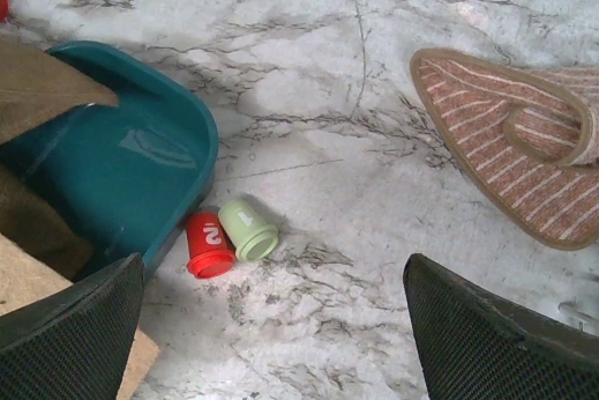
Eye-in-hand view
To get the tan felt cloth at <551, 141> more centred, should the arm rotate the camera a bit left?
no
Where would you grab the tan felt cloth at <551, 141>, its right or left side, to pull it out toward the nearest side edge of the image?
right
